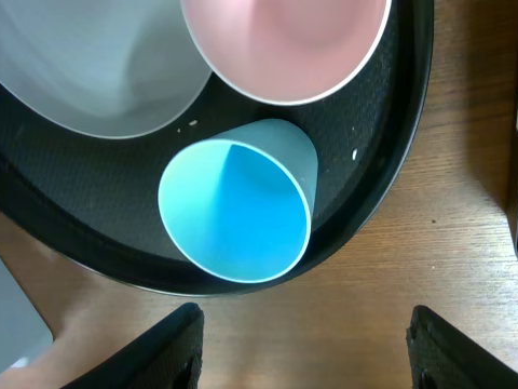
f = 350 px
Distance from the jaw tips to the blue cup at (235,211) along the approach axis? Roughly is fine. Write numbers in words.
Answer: Twelve centimetres.
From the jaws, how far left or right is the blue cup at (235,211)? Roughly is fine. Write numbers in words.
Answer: Four centimetres to the left.
